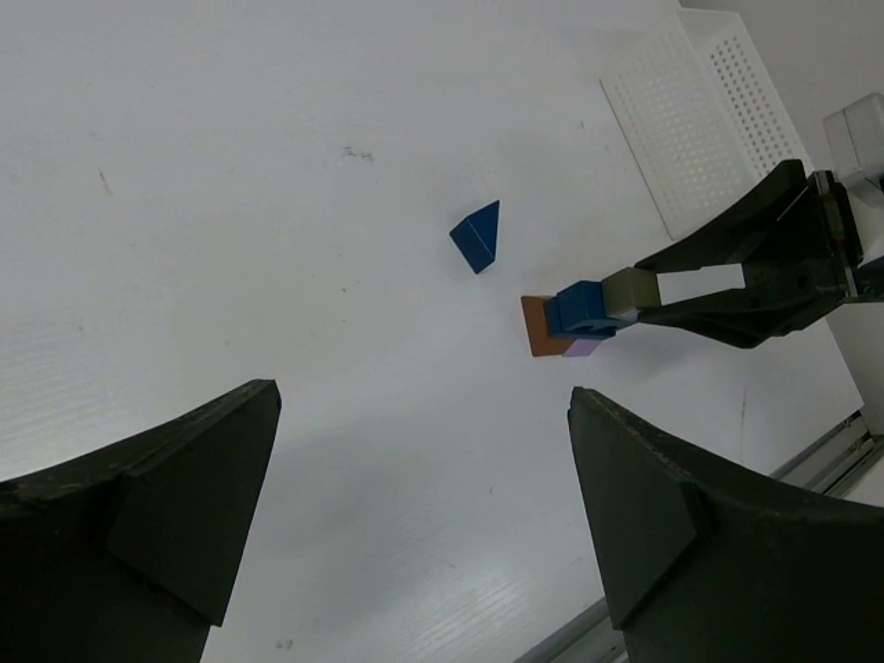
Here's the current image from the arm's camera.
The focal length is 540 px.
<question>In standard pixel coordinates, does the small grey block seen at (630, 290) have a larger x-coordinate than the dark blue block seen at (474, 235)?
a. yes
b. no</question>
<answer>a</answer>
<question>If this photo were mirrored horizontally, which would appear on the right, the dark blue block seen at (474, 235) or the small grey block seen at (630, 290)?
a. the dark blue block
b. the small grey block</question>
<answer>a</answer>
